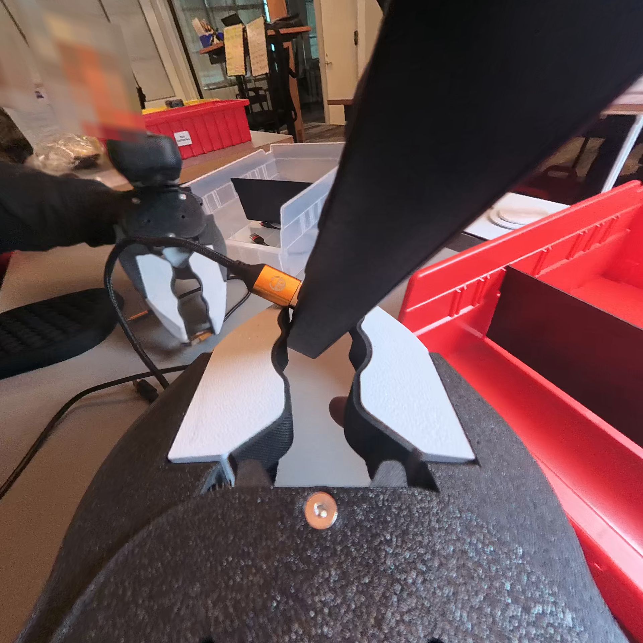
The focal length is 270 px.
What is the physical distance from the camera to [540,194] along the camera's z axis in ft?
4.607

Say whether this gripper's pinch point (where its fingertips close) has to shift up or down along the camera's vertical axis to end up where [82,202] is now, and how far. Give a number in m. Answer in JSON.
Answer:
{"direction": "up", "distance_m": 0.125}

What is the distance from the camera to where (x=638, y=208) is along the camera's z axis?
10.00 inches

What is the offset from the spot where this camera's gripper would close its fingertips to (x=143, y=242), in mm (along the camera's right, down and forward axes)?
(-154, -60, 91)

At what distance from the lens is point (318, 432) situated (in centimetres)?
21.3

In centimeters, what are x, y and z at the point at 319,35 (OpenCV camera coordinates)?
(-3.1, -476.0, 449.2)

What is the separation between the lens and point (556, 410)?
0.201 m

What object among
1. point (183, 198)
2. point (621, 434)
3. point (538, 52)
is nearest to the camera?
point (538, 52)

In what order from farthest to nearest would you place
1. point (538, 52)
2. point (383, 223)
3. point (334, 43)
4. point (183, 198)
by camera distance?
point (334, 43)
point (183, 198)
point (383, 223)
point (538, 52)

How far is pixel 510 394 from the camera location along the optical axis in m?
0.215

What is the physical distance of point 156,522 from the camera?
4.8cm

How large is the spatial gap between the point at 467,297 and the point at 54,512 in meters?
0.341

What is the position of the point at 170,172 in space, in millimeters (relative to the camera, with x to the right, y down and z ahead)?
(-115, -114, 206)

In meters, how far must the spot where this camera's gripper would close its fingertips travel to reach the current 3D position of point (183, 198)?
0.218

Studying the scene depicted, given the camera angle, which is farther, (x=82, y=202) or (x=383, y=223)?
(x=82, y=202)

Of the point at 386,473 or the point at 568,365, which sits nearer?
the point at 386,473

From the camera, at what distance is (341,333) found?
10.5cm

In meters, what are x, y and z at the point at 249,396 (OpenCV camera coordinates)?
(-0.021, 0.021, 0.077)

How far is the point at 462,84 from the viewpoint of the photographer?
3.3 centimetres

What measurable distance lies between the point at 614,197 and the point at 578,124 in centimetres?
30.3

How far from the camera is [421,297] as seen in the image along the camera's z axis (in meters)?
0.185

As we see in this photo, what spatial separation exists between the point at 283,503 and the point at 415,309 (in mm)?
161

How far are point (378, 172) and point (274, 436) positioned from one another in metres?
0.064

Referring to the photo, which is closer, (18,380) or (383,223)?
(383,223)

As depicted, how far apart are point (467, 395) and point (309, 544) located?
5.7cm

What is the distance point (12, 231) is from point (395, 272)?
0.432 meters

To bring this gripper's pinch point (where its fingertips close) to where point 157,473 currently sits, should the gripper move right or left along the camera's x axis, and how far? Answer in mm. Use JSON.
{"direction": "left", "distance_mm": 35}
